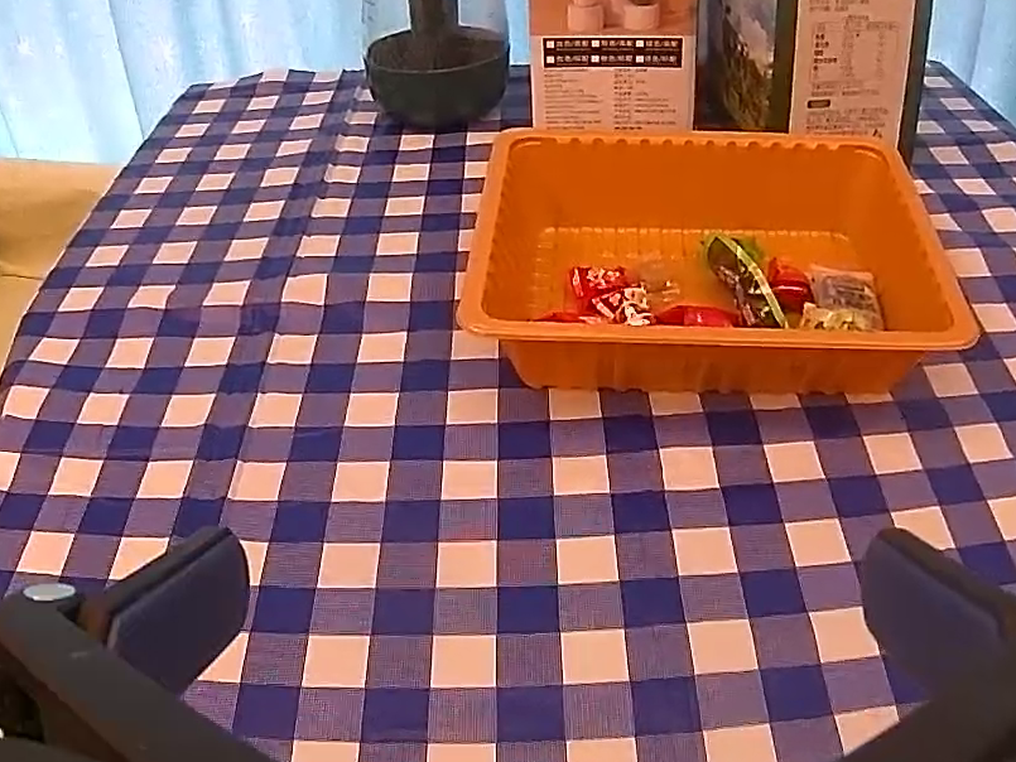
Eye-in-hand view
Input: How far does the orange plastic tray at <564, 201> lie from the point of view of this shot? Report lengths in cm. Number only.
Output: 64.1
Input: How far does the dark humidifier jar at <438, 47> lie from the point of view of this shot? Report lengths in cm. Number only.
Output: 78.0
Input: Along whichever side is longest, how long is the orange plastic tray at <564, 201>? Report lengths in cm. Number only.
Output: 27.3
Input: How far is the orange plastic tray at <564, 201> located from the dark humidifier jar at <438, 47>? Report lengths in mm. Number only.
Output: 230
